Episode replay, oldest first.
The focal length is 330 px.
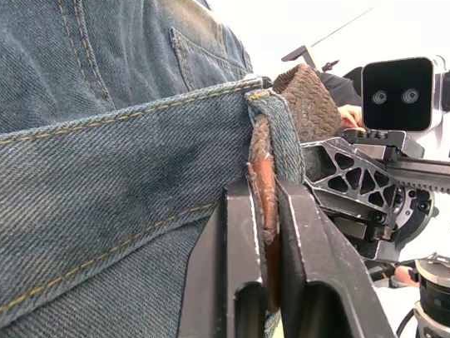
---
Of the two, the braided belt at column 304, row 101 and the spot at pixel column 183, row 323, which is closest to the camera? The spot at pixel column 183, row 323.
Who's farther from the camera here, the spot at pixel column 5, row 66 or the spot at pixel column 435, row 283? The spot at pixel column 435, row 283.
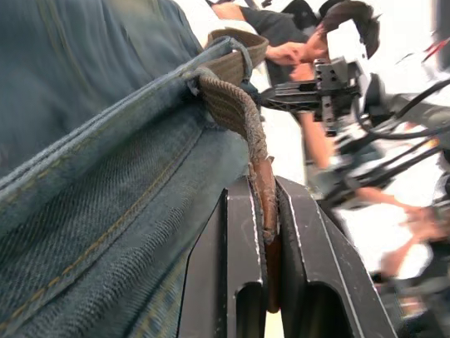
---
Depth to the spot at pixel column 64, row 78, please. Around 15.8 centimeters.
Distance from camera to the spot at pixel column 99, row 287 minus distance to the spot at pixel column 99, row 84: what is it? Around -8.4 centimeters.
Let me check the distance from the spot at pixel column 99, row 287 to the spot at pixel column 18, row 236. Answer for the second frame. Around 2.6 centimeters.
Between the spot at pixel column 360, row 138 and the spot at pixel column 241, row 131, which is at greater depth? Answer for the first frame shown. The spot at pixel column 360, row 138.
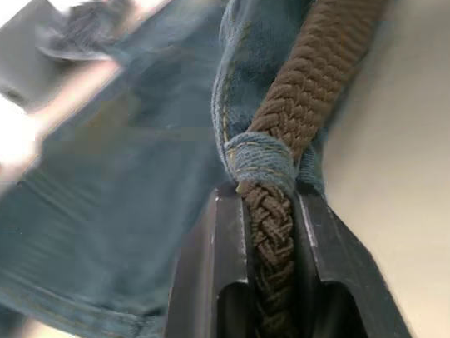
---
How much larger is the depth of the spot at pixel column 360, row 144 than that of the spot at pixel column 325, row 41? Around 5.5 centimeters.
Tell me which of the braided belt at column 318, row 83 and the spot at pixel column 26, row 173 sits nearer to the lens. The braided belt at column 318, row 83.
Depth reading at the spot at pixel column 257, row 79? Around 11.1 centimeters.
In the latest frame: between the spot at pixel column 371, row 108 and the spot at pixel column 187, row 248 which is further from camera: The spot at pixel column 371, row 108.
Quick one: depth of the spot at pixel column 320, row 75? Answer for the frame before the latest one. Around 33.2 centimeters.
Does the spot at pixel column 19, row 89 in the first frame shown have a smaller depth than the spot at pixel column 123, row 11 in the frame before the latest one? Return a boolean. True
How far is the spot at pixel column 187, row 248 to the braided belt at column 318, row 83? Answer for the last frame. Around 6.4 centimeters.
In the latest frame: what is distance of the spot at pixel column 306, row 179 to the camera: Around 8.8 centimeters.
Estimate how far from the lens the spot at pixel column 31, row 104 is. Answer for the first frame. Around 10.4 centimeters.
